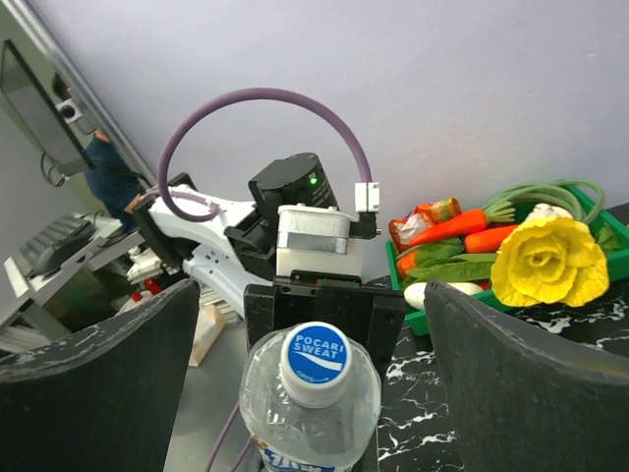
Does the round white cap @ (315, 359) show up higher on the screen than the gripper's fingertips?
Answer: no
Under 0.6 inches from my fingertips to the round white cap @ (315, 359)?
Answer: no
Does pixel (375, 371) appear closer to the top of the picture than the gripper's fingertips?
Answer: no
